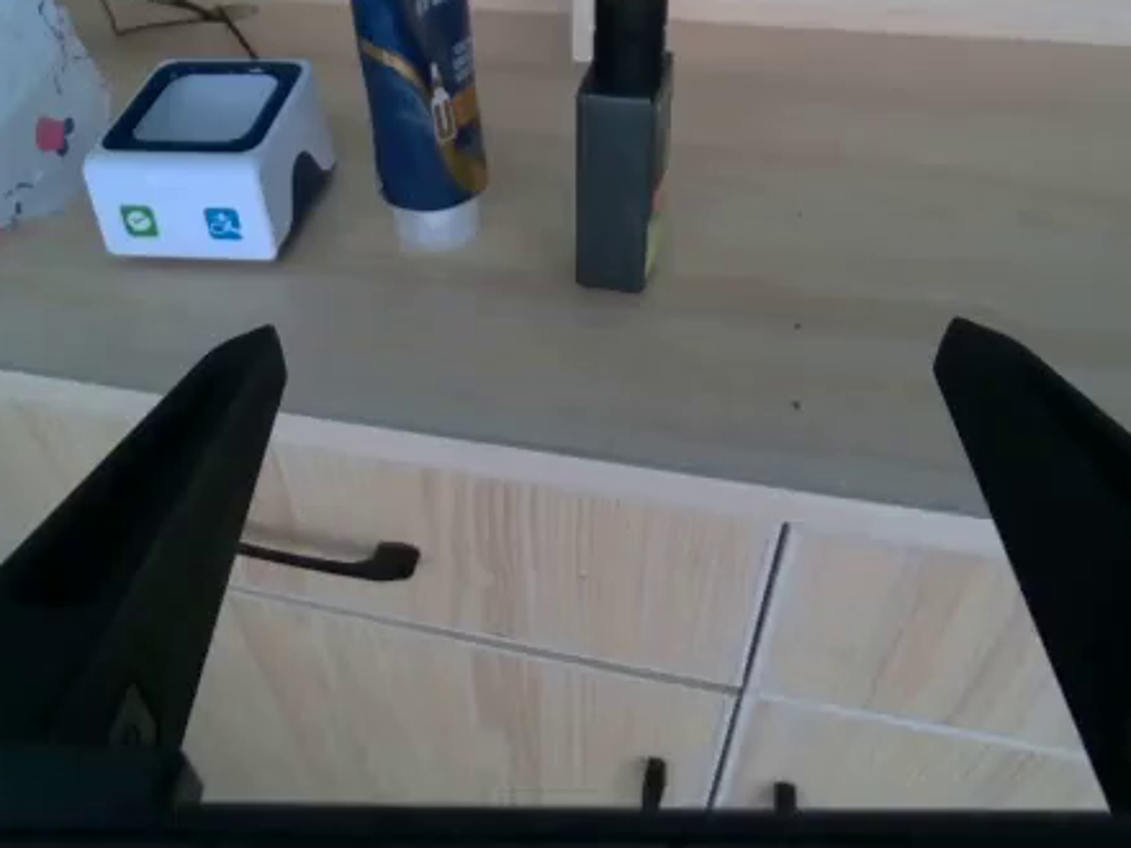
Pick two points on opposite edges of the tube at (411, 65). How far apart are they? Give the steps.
Real size ≈ 5.3 cm
Edges: (363, 71), (473, 59)
Size in the image = sqrt((473 - 363)^2 + (71 - 59)^2) = 111 px
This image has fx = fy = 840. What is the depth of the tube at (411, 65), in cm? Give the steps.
Distance from the camera = focal length * real size / size in the image = 840 * 5.3 / 111 = 40.1 cm
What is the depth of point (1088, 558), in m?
0.088
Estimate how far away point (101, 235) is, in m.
0.471
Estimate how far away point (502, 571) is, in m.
0.372
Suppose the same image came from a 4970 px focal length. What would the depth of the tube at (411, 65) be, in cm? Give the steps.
Distance from the camera = focal length * real size / size in the image = 4970 * 5.3 / 111 = 237.3 cm
